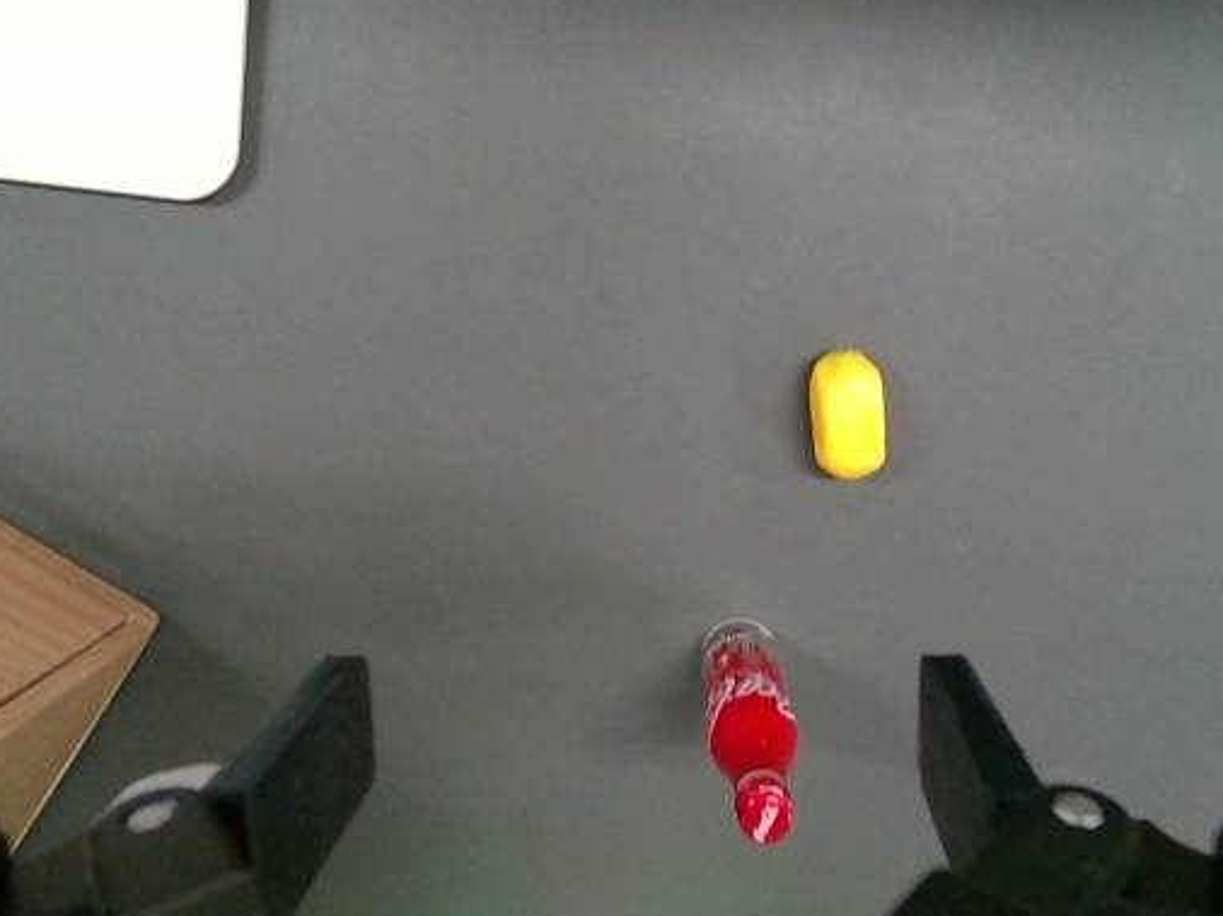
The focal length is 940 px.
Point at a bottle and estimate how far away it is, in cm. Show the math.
Pixel: (755, 733)
Endpoints: (707, 734), (796, 730)
Size in pixels = √((796 − 707)² + (734 − 730)²) = 89 px
Actual size ≈ 5.0 cm
Distance from the camera = focal length × actual size ÷ size in pixels = 940 × 5.0 ÷ 89 = 52.8 cm
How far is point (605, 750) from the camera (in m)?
0.646
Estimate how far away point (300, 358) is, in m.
0.603
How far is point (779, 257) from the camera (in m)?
0.608
